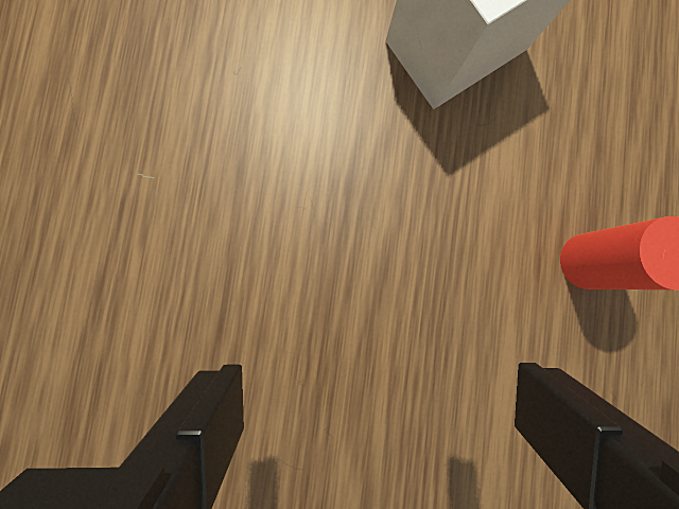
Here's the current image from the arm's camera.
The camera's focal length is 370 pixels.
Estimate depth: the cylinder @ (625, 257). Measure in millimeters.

159 millimetres

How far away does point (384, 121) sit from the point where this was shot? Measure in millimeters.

204 millimetres

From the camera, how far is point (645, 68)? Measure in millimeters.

215 millimetres

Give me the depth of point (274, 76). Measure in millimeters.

203 millimetres

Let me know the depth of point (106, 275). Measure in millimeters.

189 millimetres

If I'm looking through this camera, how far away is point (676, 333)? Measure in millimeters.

202 millimetres

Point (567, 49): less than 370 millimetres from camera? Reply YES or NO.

YES

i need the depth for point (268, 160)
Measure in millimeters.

198 millimetres

